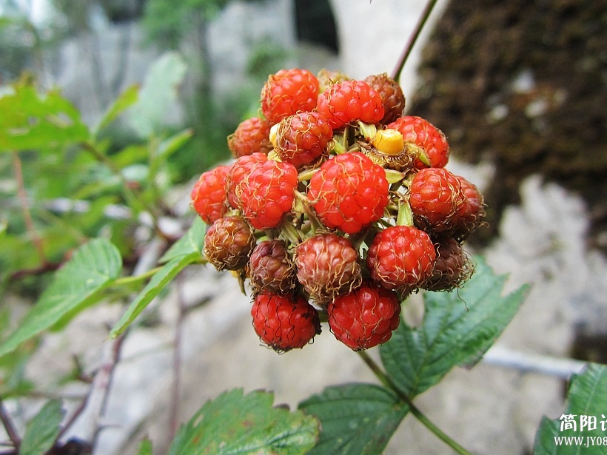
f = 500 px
The ripe raspberry at (349, 191) is roughly 1.3 centimetres across.
The red berry cluster at (336, 209) is roughly 4.7 centimetres across.
The depth at the ripe raspberry at (349, 191) is 7.6 centimetres.
The distance between the lens and the green leaf at (451, 331) is 11.9 centimetres.
The distance between the camera and the red berry cluster at (336, 209) comes out to 7.8 centimetres.
